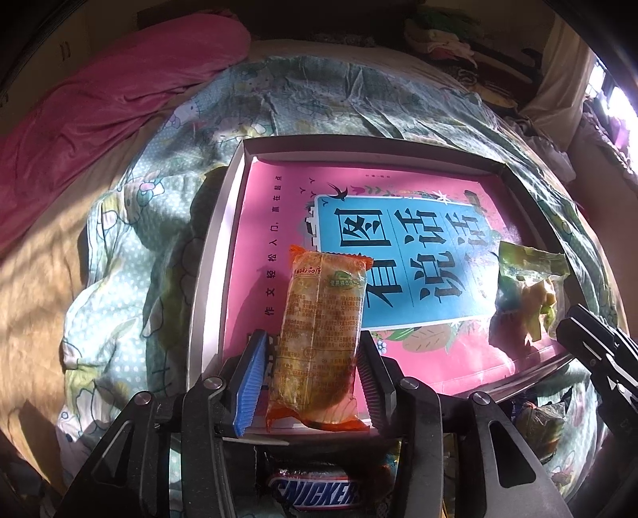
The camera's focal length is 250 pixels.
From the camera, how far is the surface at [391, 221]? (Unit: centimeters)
18.5
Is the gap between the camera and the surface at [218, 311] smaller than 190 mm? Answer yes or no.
yes
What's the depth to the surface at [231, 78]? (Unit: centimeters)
36.5
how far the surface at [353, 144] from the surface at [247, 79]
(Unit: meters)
0.367
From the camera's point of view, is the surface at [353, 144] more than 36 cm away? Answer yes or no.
no
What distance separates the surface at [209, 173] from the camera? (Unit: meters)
0.204
